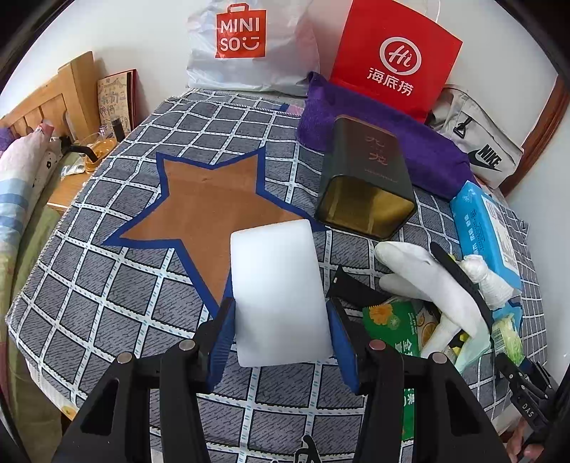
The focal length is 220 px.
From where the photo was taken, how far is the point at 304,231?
0.389ft

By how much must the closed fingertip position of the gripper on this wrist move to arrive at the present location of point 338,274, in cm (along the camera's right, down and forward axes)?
(4.6, -1.3, 4.3)

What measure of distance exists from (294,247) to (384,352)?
0.07m

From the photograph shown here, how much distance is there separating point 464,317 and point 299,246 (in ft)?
0.48

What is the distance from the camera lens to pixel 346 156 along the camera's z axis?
16.2cm

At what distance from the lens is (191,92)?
0.31 metres

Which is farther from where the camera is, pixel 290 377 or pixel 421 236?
pixel 421 236

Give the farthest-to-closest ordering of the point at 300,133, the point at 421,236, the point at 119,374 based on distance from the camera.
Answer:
the point at 300,133 > the point at 421,236 > the point at 119,374

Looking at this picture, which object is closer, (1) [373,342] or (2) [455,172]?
(1) [373,342]

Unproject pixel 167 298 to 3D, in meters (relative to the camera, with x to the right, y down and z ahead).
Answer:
(-0.084, 0.037, 0.143)

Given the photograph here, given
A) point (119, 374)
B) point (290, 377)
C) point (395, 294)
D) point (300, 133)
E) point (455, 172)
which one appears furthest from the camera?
point (455, 172)

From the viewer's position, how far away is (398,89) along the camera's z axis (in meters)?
0.30

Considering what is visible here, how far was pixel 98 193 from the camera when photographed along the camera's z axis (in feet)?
0.54

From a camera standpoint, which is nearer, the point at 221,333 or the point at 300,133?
the point at 221,333

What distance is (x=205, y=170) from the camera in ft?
0.68

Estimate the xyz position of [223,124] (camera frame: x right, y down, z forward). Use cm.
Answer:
(-8.0, -16.8, 25.9)

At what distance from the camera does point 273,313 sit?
10.7 centimetres

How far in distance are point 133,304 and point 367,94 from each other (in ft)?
1.63

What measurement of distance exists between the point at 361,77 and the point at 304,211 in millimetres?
342

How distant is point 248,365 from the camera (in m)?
0.10

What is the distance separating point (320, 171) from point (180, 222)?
0.16 metres

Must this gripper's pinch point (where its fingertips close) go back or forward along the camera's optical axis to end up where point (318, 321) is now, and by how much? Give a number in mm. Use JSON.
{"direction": "back", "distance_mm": 23}

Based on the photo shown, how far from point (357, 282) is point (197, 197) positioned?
0.16 meters

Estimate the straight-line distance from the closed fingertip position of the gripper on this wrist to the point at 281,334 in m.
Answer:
0.03

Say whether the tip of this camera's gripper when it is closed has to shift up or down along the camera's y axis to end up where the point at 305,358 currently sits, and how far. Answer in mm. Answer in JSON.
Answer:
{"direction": "down", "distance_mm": 23}

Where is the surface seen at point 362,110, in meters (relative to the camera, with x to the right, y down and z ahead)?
(0.156, -0.266, 0.343)

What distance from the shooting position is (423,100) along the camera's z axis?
11.88 inches
